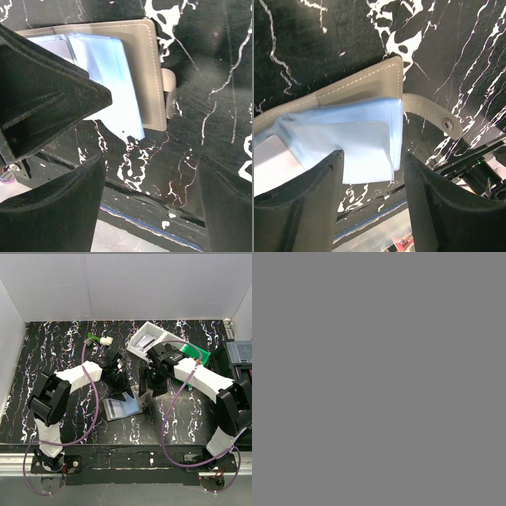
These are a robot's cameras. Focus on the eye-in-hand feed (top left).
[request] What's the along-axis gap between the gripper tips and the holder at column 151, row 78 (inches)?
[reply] 3.2
